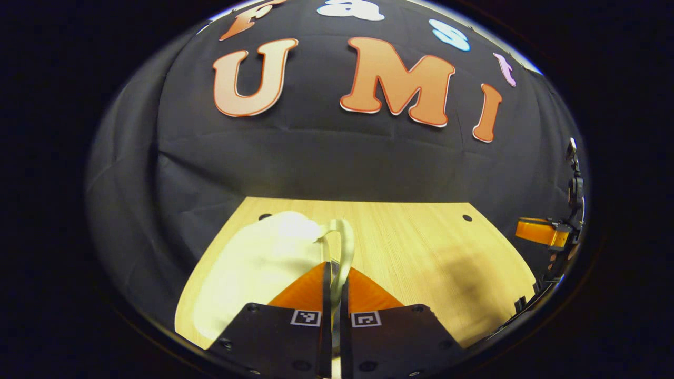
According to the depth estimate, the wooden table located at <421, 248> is 511 mm from the camera.
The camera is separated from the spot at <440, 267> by 423 mm.
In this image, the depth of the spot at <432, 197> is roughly 711 mm.
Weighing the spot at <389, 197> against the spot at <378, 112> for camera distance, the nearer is the spot at <378, 112>.
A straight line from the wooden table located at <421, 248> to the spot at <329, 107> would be 615 mm long.
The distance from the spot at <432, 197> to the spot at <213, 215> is 1062 mm.
